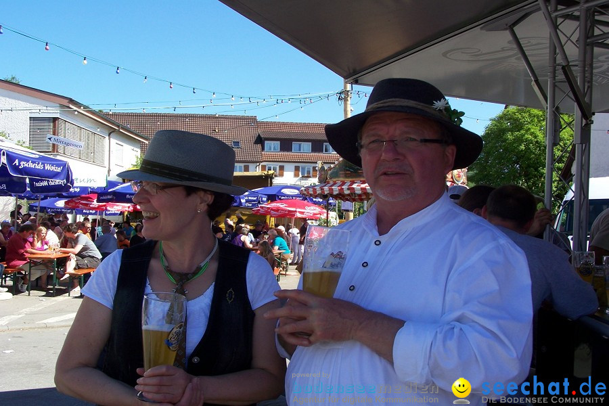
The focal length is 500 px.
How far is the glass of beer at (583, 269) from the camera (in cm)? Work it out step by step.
Opposite edges: (588, 251), (588, 283)
Real span ≈ 20.1 cm
Apparent span = 283 - 251 = 32 px
Depth = focal length · real span / apparent span = 500 · 20.1 / 32 = 314.1 cm
